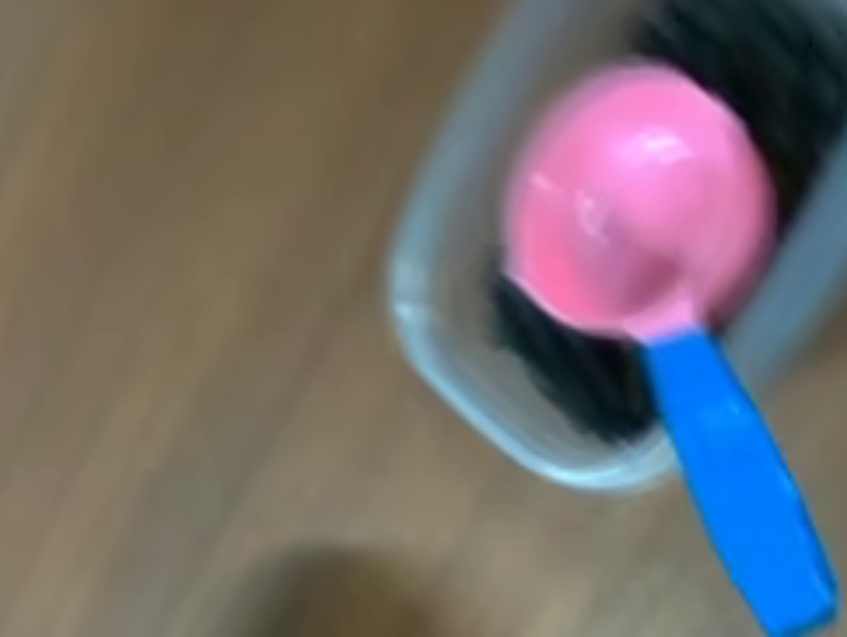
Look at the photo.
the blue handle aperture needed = 0.9 inches.
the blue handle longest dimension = 3.1 inches.
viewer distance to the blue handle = 10.9 inches.
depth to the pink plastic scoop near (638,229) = 12.7 inches.
